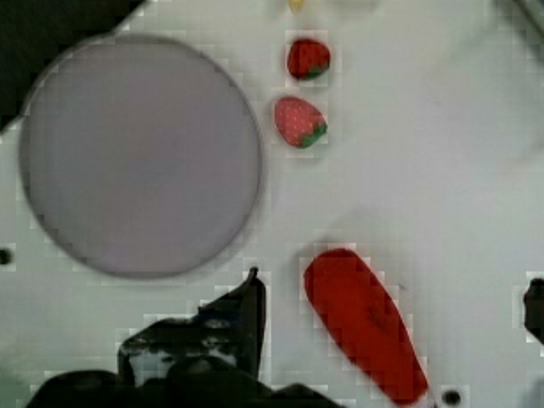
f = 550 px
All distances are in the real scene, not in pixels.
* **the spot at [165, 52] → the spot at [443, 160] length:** 302 millimetres
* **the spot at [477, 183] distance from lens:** 562 millimetres
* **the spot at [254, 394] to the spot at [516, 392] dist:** 556 millimetres
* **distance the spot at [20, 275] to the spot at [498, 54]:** 538 millimetres
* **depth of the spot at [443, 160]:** 562 millimetres
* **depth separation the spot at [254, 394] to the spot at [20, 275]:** 471 millimetres
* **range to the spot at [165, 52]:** 537 millimetres
